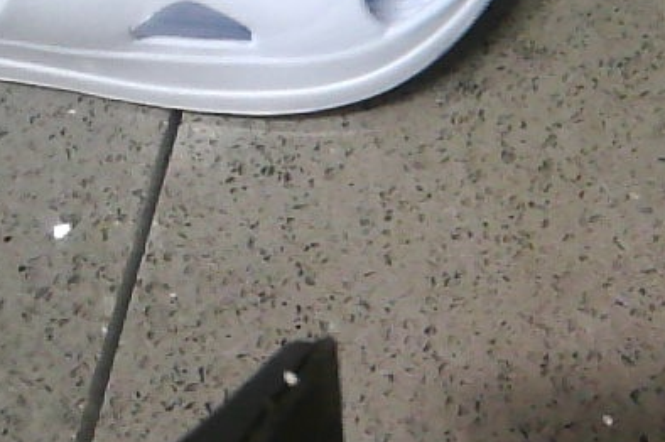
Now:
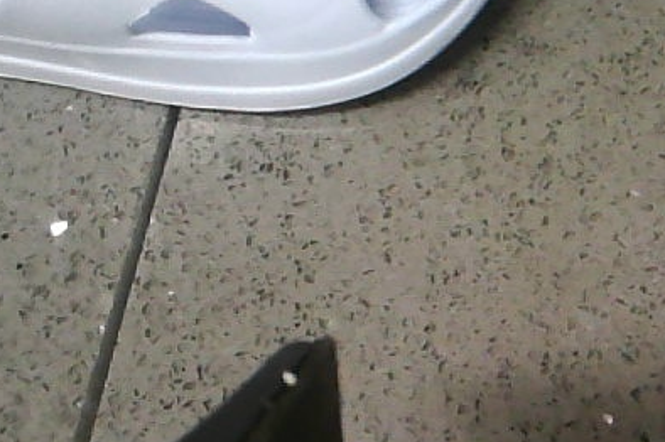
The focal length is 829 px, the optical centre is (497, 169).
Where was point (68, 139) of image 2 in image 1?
[70, 142]
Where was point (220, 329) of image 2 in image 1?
[221, 331]
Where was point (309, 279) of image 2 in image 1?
[310, 281]
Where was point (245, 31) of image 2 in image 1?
[247, 35]
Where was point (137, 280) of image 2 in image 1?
[139, 283]
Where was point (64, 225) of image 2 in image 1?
[67, 227]
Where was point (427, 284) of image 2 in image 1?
[428, 286]
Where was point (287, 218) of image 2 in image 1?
[288, 221]
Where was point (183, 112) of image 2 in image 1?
[184, 115]
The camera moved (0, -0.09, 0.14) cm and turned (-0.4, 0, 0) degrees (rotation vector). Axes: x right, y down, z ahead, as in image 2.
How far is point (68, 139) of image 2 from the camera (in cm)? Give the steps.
Match in image 1: (70, 142)
Lens distortion: small
With the camera's turn undone = (70, 142) rotated by (0.4, 0, 0) degrees = (70, 136)
Disparity in y = 136 - 139 = -3 px, too small to triangulate
Depth by eye ≈ 24.3 cm
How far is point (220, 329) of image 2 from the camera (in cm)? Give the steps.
Match in image 1: (221, 331)
Lens distortion: small
With the camera's turn undone = (221, 331) rotated by (0.4, 0, 0) degrees = (221, 325)
Disparity in y = 325 - 329 = -4 px, too small to triangulate
Depth by eye ≈ 21.9 cm
